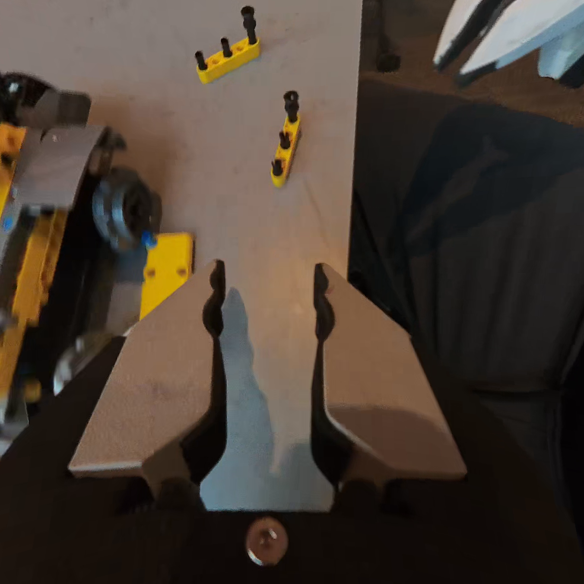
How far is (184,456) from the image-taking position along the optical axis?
2.58 inches

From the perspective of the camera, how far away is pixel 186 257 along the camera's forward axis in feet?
0.567

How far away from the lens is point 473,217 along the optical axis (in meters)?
0.280

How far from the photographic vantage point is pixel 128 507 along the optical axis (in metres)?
0.057

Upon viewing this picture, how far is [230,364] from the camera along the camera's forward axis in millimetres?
166

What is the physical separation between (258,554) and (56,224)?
0.514ft

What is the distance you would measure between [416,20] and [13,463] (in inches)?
52.39

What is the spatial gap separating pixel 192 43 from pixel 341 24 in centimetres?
9.0

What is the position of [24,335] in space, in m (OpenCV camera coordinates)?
(-0.115, 0.019, 0.141)

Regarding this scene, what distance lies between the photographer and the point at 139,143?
0.654ft

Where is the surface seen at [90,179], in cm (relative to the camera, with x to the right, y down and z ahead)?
(-9.9, -5.5, 16.4)

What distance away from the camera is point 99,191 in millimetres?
150

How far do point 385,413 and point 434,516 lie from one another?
0.80 inches

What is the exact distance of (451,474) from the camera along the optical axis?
64 millimetres

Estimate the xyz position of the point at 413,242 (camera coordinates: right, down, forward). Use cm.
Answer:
(9.5, -3.9, 28.5)

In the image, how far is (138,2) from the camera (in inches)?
8.85
